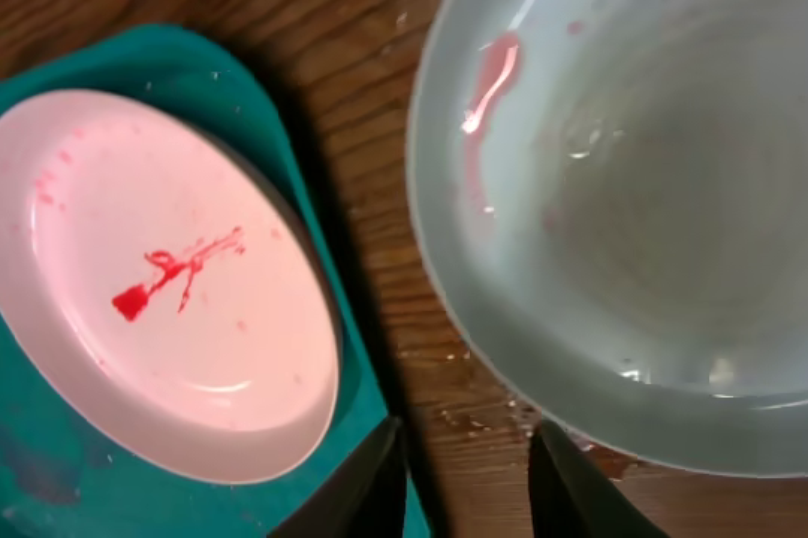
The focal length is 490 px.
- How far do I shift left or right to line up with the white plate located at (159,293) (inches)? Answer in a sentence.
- Relative to the jaws, the side-to-side position of the white plate located at (159,293) is 6 inches left.
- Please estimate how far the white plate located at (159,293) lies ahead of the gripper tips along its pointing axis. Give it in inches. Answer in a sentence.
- Along the gripper's pointing direction, the white plate located at (159,293) lies ahead of the fingertips by 5 inches.
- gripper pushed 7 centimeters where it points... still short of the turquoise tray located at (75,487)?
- Yes.
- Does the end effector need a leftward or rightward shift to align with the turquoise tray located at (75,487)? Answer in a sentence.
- Relative to the end effector, the turquoise tray located at (75,487) falls on the left.
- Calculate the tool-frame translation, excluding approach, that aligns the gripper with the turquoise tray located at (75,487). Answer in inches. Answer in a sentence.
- To center the turquoise tray located at (75,487) on the tool axis, the gripper moves 11 inches left and 8 inches down.
